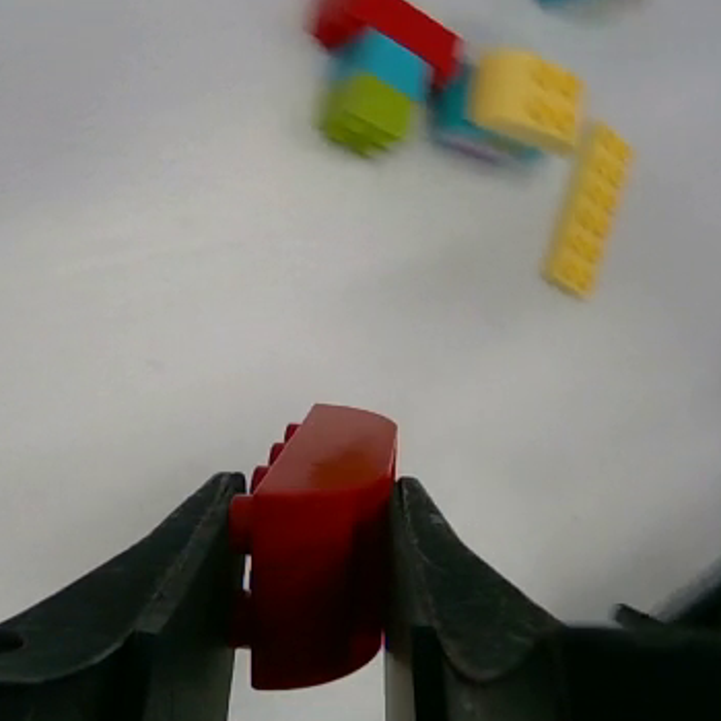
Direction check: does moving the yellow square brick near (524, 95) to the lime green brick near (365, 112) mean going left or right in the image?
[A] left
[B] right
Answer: A
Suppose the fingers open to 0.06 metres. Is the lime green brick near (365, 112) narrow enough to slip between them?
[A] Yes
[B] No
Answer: A
